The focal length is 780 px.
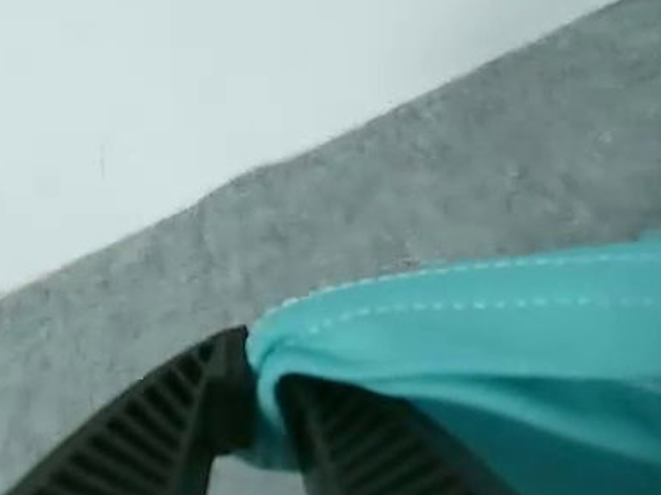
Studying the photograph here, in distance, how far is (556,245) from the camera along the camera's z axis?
0.295 m

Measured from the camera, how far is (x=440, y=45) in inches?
14.32

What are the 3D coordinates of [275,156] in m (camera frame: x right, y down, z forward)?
(-0.028, -0.046, 0.388)

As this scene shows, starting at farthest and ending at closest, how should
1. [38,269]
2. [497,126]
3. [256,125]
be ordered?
[38,269], [256,125], [497,126]

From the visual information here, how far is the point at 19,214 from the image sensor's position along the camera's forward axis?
391mm

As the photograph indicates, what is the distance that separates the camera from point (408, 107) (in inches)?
14.64

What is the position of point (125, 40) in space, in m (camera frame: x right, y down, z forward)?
(-0.090, -0.091, 0.335)

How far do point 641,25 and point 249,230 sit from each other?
0.649 feet

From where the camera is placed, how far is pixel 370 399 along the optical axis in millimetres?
115

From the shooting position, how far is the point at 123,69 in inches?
13.60

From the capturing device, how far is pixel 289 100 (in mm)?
370

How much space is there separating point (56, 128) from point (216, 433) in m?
0.282

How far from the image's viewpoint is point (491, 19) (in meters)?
0.359

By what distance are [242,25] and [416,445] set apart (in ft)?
0.897

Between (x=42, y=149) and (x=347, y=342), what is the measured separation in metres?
0.291

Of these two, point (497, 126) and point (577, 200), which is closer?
point (577, 200)

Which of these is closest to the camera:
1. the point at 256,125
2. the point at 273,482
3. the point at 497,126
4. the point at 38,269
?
the point at 273,482

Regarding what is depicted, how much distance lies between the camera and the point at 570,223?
11.75 inches

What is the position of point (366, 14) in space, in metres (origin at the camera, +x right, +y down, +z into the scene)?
(0.016, -0.106, 0.350)

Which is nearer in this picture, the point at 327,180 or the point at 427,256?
the point at 427,256

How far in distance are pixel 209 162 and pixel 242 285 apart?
0.224ft

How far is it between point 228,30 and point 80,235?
139mm
